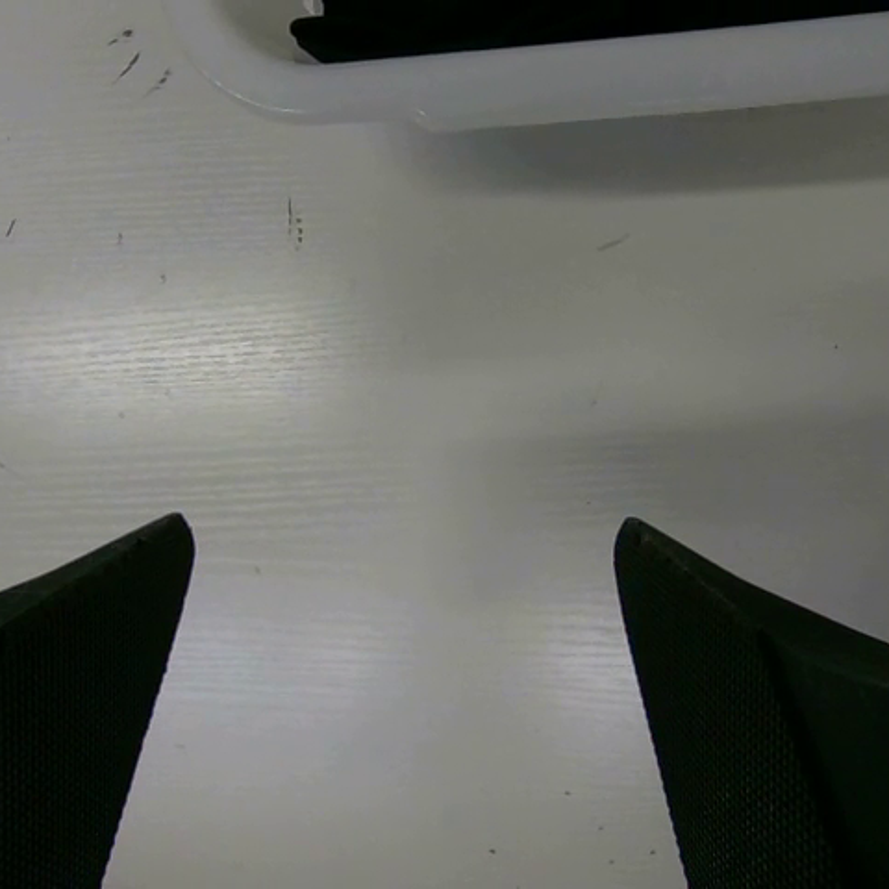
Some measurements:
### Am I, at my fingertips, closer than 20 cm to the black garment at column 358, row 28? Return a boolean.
True

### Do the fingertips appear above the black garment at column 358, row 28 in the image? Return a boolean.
False

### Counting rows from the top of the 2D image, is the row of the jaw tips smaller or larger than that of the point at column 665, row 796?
Smaller

